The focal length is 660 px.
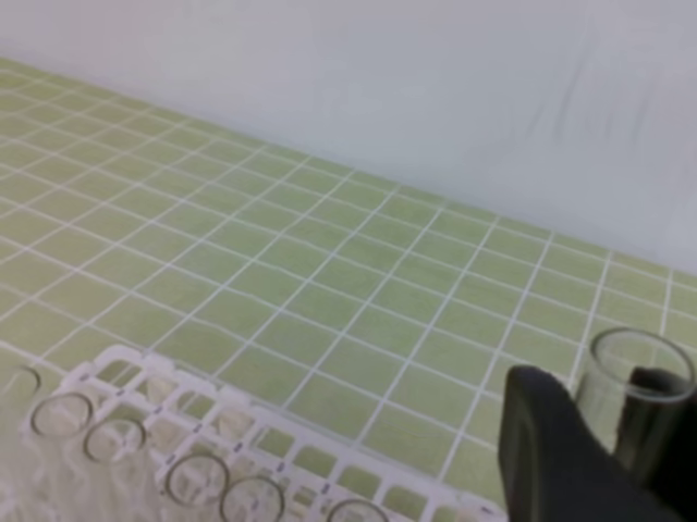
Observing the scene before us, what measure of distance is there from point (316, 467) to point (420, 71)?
0.365 meters

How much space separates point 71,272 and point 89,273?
1.2 cm

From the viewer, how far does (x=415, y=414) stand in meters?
0.389

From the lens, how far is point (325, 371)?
0.411m

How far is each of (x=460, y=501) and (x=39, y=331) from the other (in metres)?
0.271

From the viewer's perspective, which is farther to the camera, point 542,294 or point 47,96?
point 47,96

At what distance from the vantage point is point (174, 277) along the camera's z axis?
0.473 m

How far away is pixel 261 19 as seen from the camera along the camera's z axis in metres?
0.623

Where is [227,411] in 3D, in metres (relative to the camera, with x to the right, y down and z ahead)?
(-0.062, 0.074, 0.374)

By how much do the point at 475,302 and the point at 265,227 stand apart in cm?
18.0

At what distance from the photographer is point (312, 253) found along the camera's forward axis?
0.518 meters

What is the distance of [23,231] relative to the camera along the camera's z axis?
503mm

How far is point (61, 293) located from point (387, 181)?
1.036 ft

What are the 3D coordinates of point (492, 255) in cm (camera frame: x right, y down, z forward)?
(12.7, -2.0, 54.3)

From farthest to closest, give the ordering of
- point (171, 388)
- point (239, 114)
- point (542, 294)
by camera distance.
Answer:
point (239, 114)
point (542, 294)
point (171, 388)

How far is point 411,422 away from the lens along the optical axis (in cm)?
38.4

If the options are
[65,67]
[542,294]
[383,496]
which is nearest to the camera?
[383,496]

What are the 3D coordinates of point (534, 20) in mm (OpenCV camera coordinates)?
(150, -198, 508)

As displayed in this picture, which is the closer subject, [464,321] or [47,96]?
[464,321]

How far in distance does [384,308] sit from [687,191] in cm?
25.6

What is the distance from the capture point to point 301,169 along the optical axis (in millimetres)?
637

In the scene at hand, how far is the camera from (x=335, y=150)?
0.654 metres

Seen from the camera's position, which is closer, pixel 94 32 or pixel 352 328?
pixel 352 328
